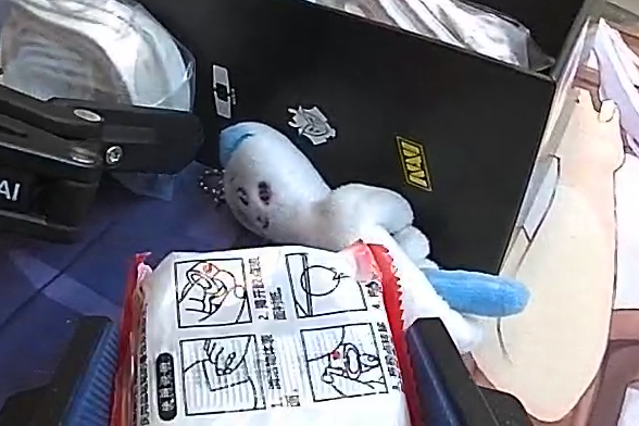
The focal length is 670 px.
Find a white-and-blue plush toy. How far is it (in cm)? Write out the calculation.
Pixel: (275, 191)
Endpoints: (220, 150), (499, 317)
Apparent size = √((499 − 220)² + (317 − 150)²) = 325 px
True size ≈ 9.0 cm
Distance from the camera = focal length × true size ÷ apparent size = 670 × 9.0 ÷ 325 = 18.6 cm
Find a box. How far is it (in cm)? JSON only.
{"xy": [438, 123], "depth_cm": 16.7}
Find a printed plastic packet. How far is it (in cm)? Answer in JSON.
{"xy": [263, 383], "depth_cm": 10.2}
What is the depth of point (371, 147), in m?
0.186
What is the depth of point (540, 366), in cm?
16.8
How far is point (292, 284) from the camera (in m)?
0.116
